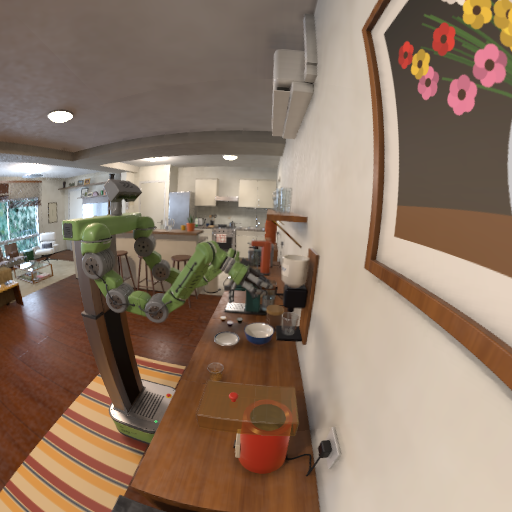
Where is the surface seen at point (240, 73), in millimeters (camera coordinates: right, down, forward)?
(-121, -1427, 1356)

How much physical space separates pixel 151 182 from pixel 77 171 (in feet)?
8.285

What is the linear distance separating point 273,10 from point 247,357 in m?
1.762

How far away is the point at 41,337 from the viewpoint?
178.7 centimetres

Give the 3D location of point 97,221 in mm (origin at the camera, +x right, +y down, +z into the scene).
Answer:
(-648, -141, 756)

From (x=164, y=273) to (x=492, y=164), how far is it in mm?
1275

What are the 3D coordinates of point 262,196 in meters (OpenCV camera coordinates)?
(0.172, -1.570, 5.807)

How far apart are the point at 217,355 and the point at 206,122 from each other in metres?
2.702

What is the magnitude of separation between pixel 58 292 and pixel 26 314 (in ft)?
3.215

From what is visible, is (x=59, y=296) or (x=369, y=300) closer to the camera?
(x=369, y=300)

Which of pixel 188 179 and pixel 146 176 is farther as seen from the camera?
pixel 188 179

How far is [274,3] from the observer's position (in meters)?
0.598

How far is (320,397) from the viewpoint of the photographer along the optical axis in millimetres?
558

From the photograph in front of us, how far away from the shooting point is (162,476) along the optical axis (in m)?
0.364

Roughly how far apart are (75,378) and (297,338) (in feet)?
6.989

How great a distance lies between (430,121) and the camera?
168 mm

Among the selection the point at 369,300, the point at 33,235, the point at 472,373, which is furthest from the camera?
the point at 33,235

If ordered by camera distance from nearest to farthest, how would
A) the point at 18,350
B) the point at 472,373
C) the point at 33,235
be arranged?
the point at 472,373 → the point at 18,350 → the point at 33,235

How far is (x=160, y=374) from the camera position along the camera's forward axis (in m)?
1.796

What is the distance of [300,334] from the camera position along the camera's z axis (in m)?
0.911

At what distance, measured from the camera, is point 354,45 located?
1.113 feet

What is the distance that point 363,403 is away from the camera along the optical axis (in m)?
0.307

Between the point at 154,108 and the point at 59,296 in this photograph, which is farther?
the point at 59,296
